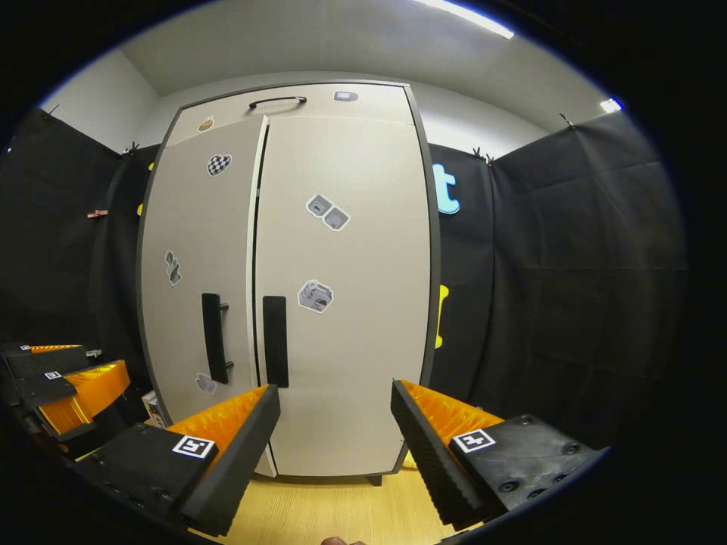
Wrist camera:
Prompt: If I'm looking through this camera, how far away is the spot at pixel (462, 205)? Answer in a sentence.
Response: The picture puts the spot at pixel (462, 205) at a depth of 110.9 cm.

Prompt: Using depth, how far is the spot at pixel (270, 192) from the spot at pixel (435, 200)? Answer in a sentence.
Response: Taking depth into account, the spot at pixel (270, 192) and the spot at pixel (435, 200) are 25.8 cm apart.

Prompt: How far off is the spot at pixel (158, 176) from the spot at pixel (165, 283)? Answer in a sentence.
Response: In the real scene, the spot at pixel (165, 283) and the spot at pixel (158, 176) are separated by 23.5 cm, point to point.

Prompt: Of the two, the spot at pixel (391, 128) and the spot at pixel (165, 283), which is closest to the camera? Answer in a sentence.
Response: Comparing how far the spot at pixel (391, 128) and the spot at pixel (165, 283) are from the camera, the nearer is the spot at pixel (165, 283).

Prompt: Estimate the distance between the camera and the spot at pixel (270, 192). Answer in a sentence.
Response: The distance between the lens and the spot at pixel (270, 192) is 31.5 cm.

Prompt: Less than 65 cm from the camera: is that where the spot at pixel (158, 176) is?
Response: Yes

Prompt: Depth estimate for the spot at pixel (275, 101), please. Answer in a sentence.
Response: The spot at pixel (275, 101) sits 35.0 cm from the camera.

